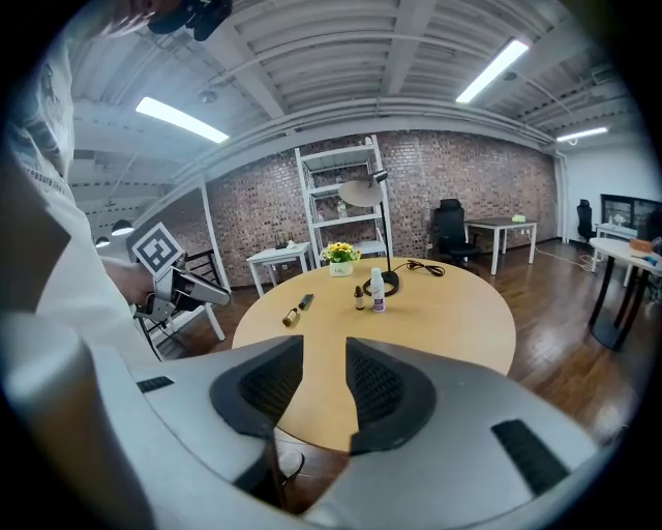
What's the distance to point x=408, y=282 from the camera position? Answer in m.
Around 0.62 meters
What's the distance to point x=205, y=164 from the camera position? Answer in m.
Around 2.07 meters
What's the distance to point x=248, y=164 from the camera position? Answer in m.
Around 2.42 meters
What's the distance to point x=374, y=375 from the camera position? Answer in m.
Around 0.08 meters
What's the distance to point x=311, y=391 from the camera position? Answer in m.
Around 0.25 meters
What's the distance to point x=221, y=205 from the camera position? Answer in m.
Around 2.67 meters
